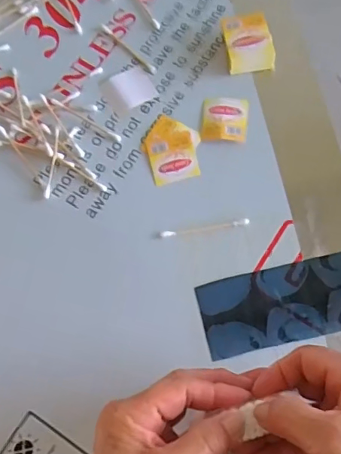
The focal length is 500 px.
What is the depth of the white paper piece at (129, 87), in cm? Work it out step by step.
Endpoints: (106, 100), (150, 78)
Physical span ≈ 4.5 cm
Span in pixels = √((150 - 106)² + (100 - 78)²) = 49 px
Depth = focal length × physical span / span in pixels = 500 × 4.5 / 49 = 45.9 cm
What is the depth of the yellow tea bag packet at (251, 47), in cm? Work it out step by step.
Endpoints: (242, 14), (254, 72)
Physical span ≈ 5.4 cm
Span in pixels = √((254 - 242)² + (72 - 14)²) = 59 px
Depth = focal length × physical span / span in pixels = 500 × 5.4 / 59 = 45.8 cm
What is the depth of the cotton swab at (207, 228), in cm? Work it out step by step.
Endpoints: (153, 237), (250, 222)
Physical span ≈ 8.0 cm
Span in pixels = √((250 - 153)² + (237 - 222)²) = 98 px
Depth = focal length × physical span / span in pixels = 500 × 8.0 / 98 = 40.8 cm
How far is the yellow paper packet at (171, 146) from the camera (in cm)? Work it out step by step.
Endpoints: (163, 114), (163, 185)
Physical span ≈ 6.2 cm
Span in pixels = 185 - 114 = 71 px
Depth = focal length × physical span / span in pixels = 500 × 6.2 / 71 = 43.7 cm
